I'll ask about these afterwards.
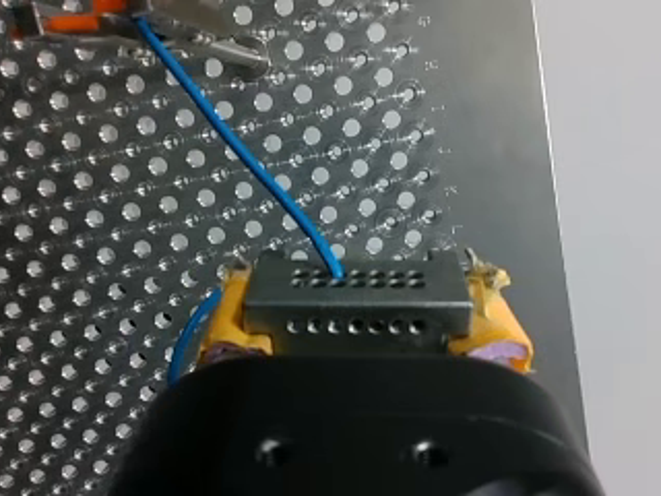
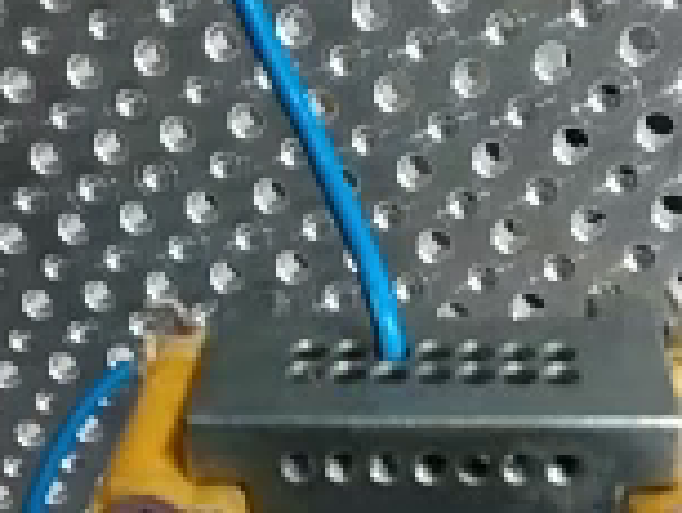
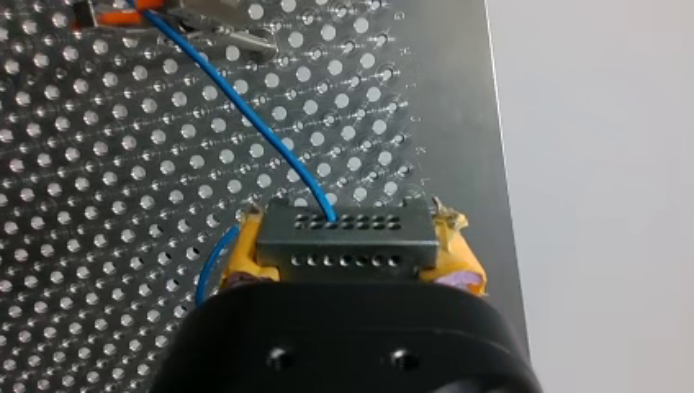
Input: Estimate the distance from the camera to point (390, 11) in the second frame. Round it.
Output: 32 centimeters
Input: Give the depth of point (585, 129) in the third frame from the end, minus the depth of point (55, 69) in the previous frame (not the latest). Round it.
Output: -5 centimeters
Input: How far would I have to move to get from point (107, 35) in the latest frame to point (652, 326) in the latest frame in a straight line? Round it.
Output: 41 centimeters
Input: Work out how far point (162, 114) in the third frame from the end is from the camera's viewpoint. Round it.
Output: 31 centimeters
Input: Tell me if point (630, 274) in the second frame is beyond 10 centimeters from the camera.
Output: yes
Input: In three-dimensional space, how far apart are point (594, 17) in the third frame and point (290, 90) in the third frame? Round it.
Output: 19 centimeters
